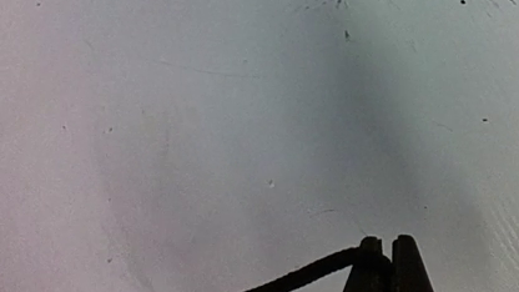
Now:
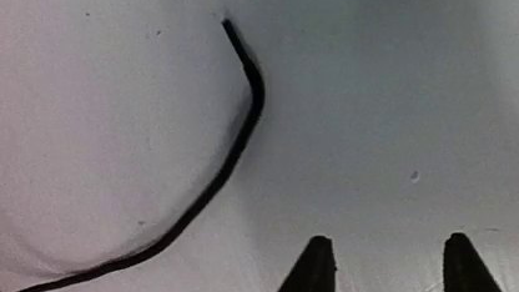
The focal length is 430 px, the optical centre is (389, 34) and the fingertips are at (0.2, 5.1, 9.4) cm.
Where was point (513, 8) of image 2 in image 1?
[309, 70]
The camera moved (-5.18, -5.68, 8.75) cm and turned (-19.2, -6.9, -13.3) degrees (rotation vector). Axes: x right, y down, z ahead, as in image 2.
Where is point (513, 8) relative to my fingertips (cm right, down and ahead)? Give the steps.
Same point in image 1: (309, 70)
Lens distortion: small
Corrected for the turn = (309, 70) rotated by (19.2, 6.9, 13.3) degrees = (371, -89)
Disparity in x = 371 - 513 = -142 px
Pixels from centre = 371 - 389 = -18 px
Depth = (focal length * move right - pixels from centre * move ahead) / disparity = (430 * (-5.18) - (-18) * 8.75) / (-142) = (-2227.4 - (-157.5)) / (-142) = -2069.9 / (-142) = 14.6 cm
Right of the camera = (x - centre x) * depth / focal length = (513 - 389) * 14.6 / 430 = 4.2 cm
Down from the camera = (y - centre y) * depth / focal length = (8 - 34) * 14.6 / 430 = -0.9 cm
Offset = (right, down, depth) - fingertips = (4.2, -0.9, 14.6) - (0.2, 5.1, 9.4) = (4.0, -6.0, 5.2) cm
Would the fingertips close on that exact spot? no
